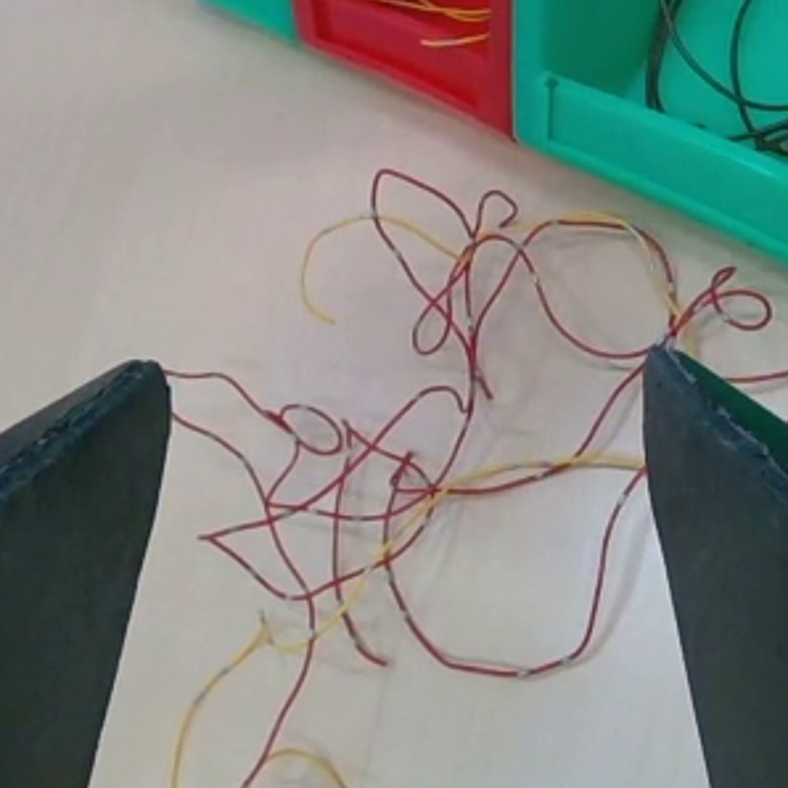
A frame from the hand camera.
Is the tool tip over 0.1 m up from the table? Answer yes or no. Yes
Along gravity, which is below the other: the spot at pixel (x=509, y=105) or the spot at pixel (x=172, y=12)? The spot at pixel (x=172, y=12)
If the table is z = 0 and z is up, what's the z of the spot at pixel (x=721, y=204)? 0.036 m
